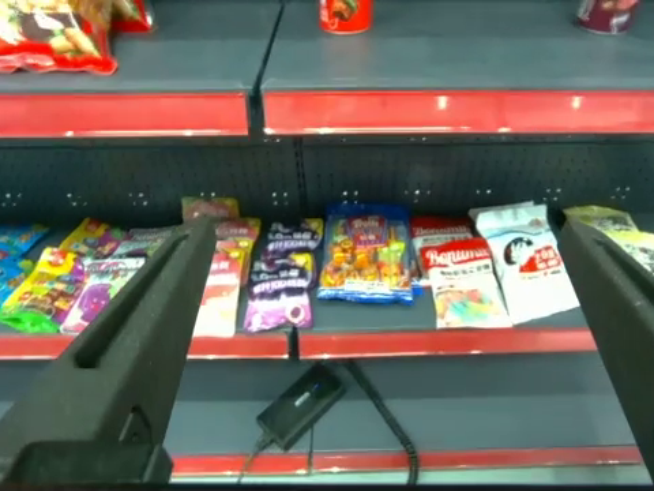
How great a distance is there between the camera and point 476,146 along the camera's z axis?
0.810 meters

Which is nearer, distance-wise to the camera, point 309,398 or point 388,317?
point 388,317

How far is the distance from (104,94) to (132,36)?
16.3cm

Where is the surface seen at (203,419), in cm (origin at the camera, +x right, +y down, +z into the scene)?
(-27.7, 39.4, 101.3)

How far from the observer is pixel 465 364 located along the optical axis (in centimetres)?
108.3

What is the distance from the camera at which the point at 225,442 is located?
0.979 metres

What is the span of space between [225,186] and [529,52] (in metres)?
0.597

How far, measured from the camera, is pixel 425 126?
43.4 cm

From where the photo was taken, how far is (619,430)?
37.68 inches

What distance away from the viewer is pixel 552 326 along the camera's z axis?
0.710 m

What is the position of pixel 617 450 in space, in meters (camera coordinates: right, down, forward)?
(0.656, 0.463, 0.944)

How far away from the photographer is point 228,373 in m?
1.081

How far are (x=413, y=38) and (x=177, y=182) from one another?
549 millimetres

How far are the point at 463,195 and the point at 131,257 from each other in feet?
2.123

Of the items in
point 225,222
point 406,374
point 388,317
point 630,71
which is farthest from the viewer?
point 406,374

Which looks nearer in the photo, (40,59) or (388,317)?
(40,59)

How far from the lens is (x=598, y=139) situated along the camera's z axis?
793mm

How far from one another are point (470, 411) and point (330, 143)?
0.687 m

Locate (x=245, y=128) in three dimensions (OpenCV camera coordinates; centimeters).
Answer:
(-7.9, -11.4, 44.3)

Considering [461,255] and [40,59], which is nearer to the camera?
[40,59]

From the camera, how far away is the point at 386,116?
1.424ft

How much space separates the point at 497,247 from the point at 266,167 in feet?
1.493

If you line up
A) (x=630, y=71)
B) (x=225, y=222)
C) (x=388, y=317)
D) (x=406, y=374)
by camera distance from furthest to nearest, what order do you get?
(x=406, y=374) → (x=225, y=222) → (x=388, y=317) → (x=630, y=71)
